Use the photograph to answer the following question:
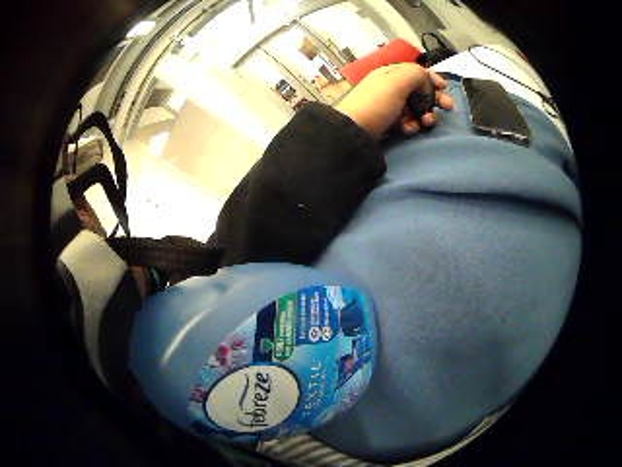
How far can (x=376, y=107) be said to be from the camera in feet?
0.41
